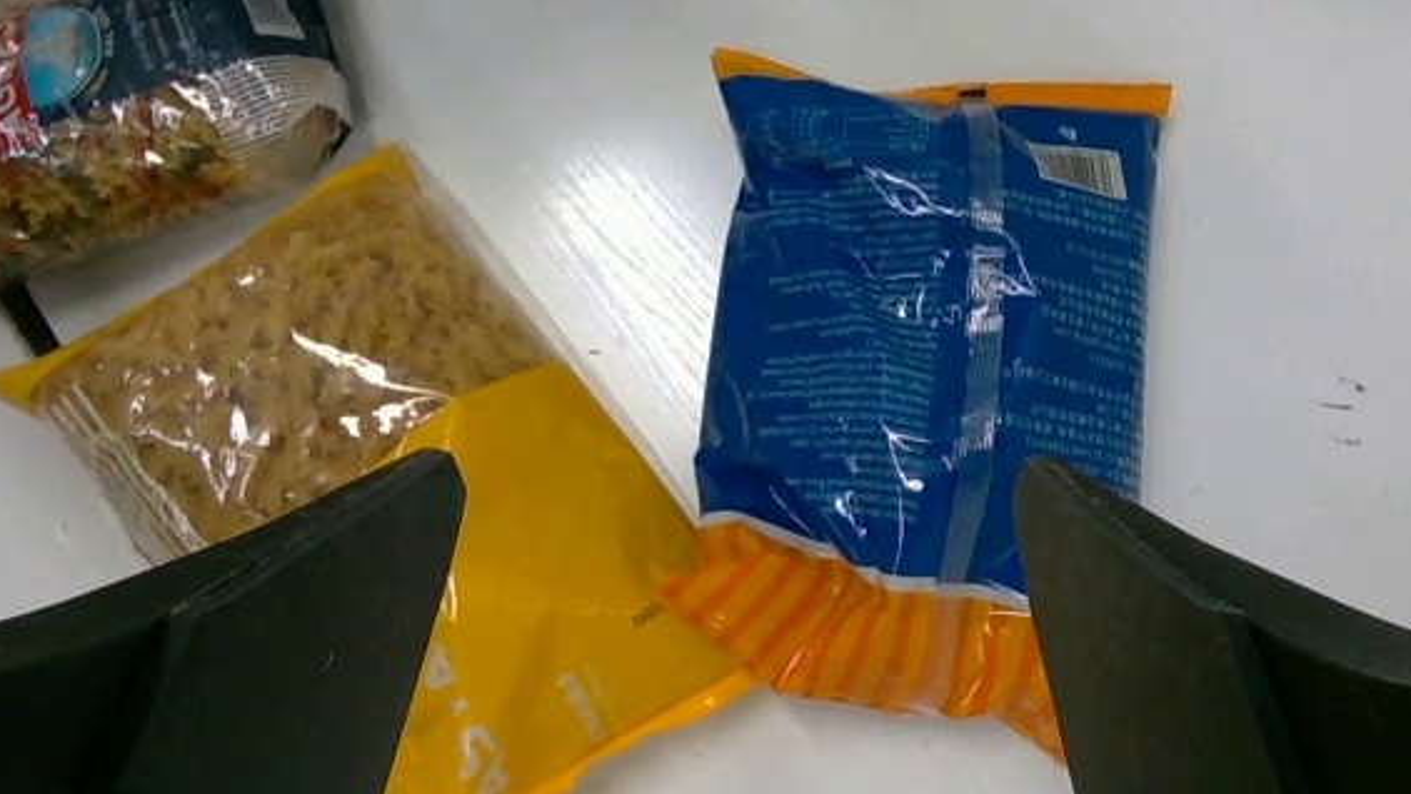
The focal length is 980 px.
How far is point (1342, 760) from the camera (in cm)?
6.4
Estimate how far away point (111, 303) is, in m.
0.432
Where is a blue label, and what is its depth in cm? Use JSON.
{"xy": [930, 320], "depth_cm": 34.2}
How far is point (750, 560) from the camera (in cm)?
33.8
